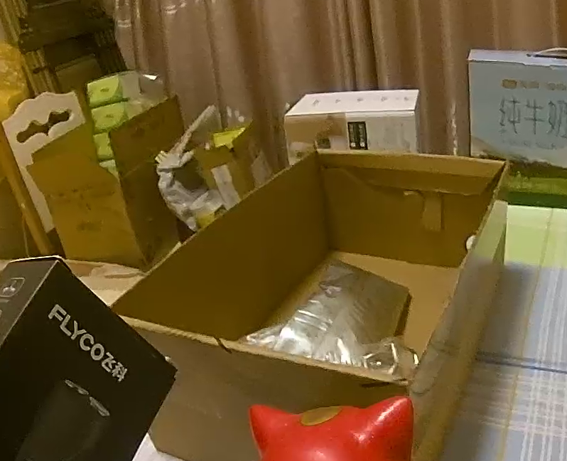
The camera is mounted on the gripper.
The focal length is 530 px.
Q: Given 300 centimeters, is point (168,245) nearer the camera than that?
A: Yes.
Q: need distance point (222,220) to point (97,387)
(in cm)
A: ~27.7 centimeters.
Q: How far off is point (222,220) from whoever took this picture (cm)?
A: ~45.0 centimeters.
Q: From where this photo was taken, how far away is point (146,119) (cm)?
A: ~138.2 centimeters.
